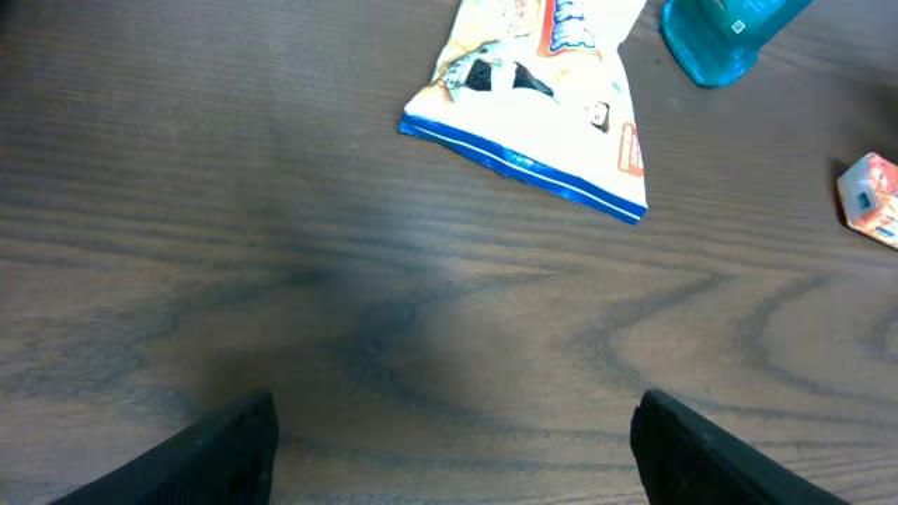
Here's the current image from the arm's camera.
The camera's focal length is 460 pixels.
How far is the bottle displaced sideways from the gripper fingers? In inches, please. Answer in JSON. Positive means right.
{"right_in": 7.0}
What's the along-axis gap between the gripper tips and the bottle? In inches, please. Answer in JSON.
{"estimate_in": 10.6}
